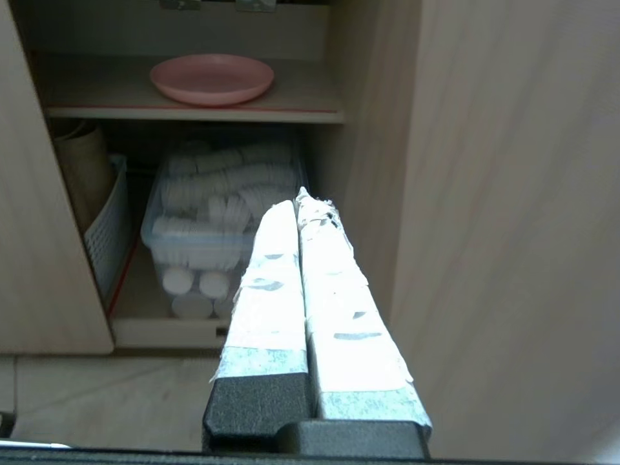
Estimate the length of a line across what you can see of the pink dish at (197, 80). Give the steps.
Real size ≈ 19.2 cm
Opposite edges: (152, 80), (272, 80)
Apparent size = 272 − 152 = 120 px
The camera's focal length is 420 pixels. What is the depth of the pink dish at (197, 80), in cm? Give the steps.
Distance from the camera = focal length × real size ÷ apparent size = 420 × 19.2 ÷ 120 = 67.2 cm
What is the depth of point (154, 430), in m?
0.749
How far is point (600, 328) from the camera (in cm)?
21.6
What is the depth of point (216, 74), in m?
0.736
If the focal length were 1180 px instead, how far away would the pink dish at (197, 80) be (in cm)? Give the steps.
Distance from the camera = focal length × real size ÷ apparent size = 1180 × 19.2 ÷ 120 = 188.8 cm
